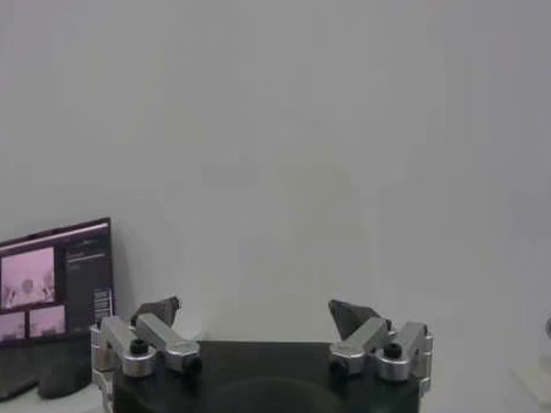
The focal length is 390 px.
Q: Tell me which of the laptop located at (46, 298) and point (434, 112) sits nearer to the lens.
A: point (434, 112)
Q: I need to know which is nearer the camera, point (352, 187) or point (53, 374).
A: point (53, 374)
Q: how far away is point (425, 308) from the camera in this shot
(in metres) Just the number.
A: 0.673
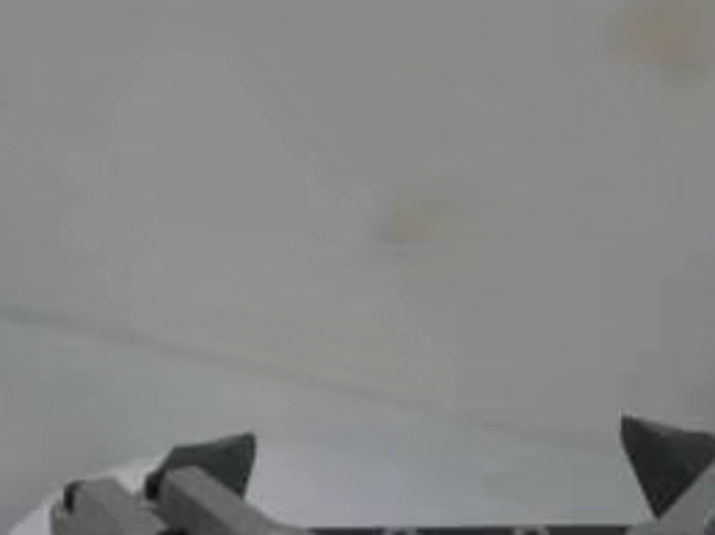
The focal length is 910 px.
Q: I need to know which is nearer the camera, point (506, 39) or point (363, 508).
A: point (363, 508)
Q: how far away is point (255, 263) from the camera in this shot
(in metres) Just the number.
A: 0.697
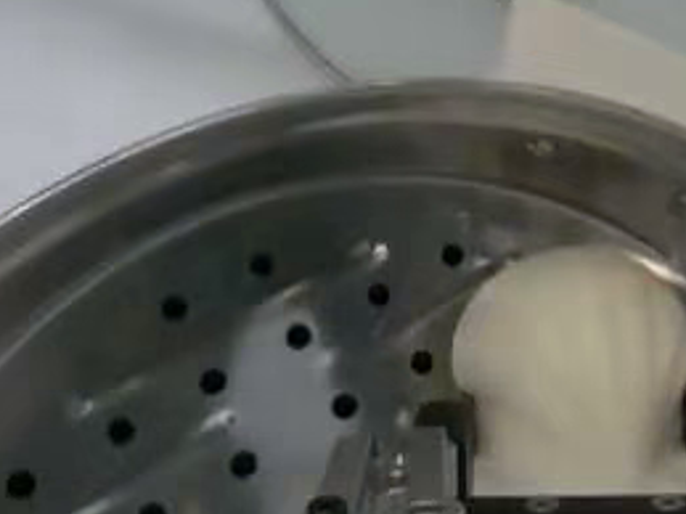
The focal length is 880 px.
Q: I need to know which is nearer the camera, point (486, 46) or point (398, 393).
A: point (398, 393)
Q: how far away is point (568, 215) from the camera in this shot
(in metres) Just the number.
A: 0.251
